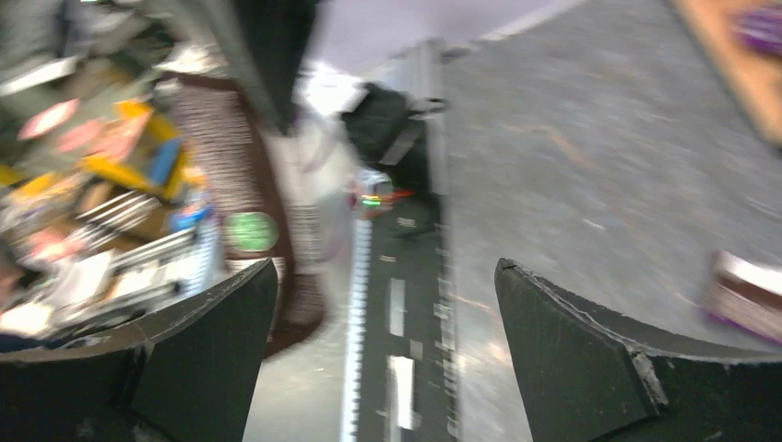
Compute the distance along the gripper's forward axis from the finger tips to the dark packet near (749, 293). Use inches. Number only.
Answer:
2.6
